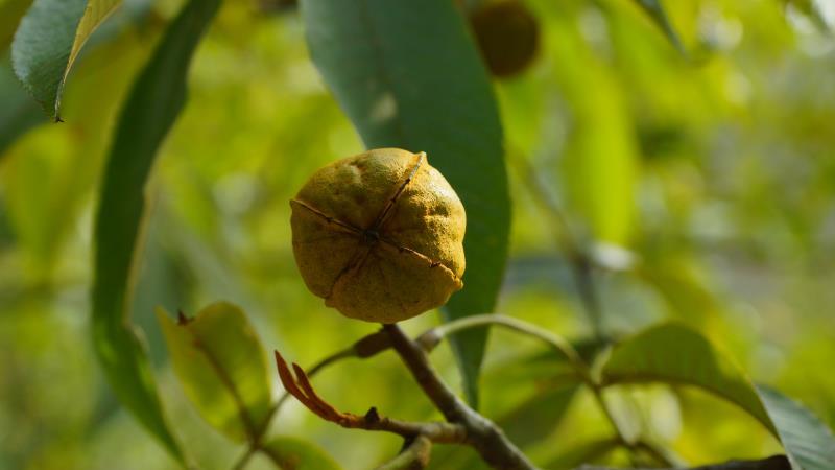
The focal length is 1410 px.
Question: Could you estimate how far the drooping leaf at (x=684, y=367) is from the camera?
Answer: 31.9 centimetres

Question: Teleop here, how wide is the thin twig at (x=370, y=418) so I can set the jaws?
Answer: 0.5 centimetres

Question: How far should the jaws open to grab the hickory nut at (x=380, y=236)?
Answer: 3.4 centimetres

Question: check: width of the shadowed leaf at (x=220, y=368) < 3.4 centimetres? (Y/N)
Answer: Y

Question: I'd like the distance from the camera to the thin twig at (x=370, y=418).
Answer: 25.6 centimetres

